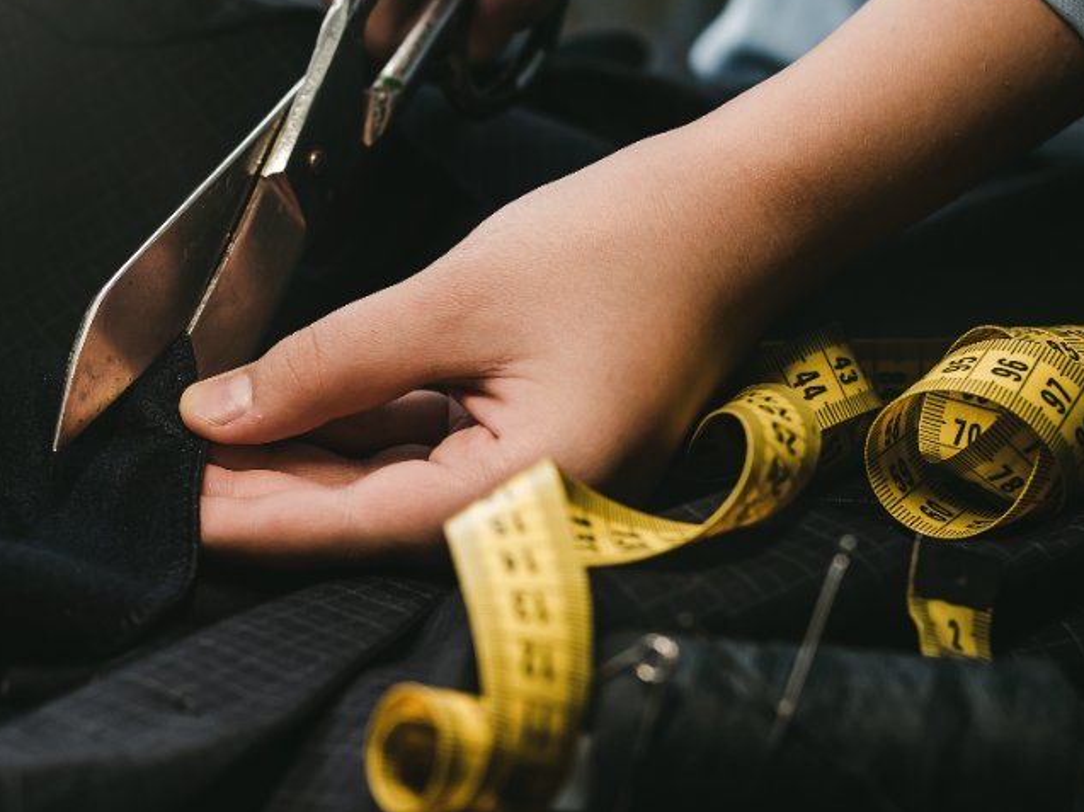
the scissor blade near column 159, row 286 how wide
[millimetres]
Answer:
18 millimetres or so.
